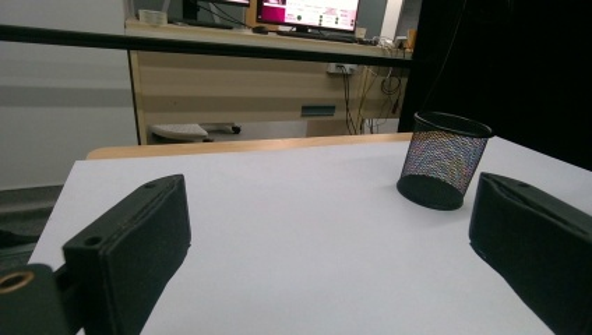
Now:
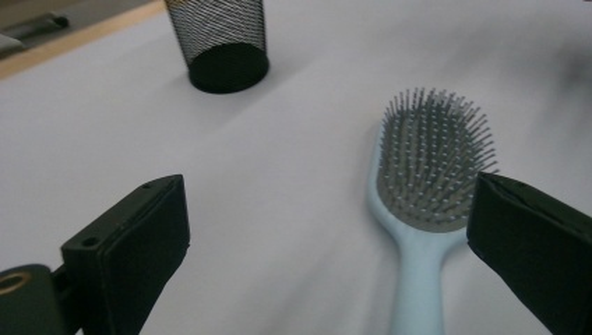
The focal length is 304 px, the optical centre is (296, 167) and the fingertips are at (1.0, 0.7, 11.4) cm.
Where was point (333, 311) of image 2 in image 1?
out of view
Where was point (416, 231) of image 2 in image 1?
out of view
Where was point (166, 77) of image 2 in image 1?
[373, 182]
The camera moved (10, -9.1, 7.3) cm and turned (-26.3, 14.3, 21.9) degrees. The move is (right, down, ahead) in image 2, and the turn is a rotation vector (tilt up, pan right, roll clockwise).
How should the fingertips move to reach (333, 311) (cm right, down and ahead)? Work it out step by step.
In image 1: out of view, so can't triangulate
Estimated depth ≈ 16.1 cm
Right of the camera = (x − centre x) × depth ÷ focal length = (333 − 296) × 16.1 ÷ 304 = 2.0 cm
Down from the camera = (y − centre y) × depth ÷ focal length = (311 − 167) × 16.1 ÷ 304 = 7.6 cm
From the fingertips = (right, down, depth) − fingertips = (2.0, 7.6, 16.1) − (1.0, 0.7, 11.4) = (1.0, 6.9, 4.7) cm
If I closed now, would that point be between the fingertips? no
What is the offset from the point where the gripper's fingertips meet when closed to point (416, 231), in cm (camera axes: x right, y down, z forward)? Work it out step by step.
In image 1: out of view, so can't triangulate
Estimated depth ≈ 17.3 cm
Right of the camera = (x − centre x) × depth ÷ focal length = (416 − 296) × 17.3 ÷ 304 = 6.8 cm
Down from the camera = (y − centre y) × depth ÷ focal length = (231 − 167) × 17.3 ÷ 304 = 3.6 cm
From the fingertips = (right, down, depth) − fingertips = (6.8, 3.6, 17.3) − (1.0, 0.7, 11.4) = (5.8, 2.9, 5.9) cm
If I closed now, would that point be between the fingertips? no
